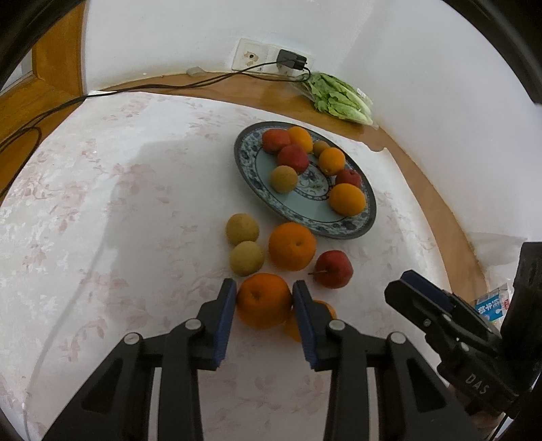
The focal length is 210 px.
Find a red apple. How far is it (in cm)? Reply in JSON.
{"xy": [333, 269], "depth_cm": 14.7}
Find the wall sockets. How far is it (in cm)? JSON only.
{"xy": [250, 57], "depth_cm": 36.8}
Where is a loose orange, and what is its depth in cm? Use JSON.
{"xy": [264, 302], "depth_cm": 11.3}
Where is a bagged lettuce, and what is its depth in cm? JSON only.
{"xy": [338, 98], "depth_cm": 38.0}
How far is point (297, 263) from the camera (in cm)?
14.1
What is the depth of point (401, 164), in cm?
42.9
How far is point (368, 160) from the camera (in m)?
0.322
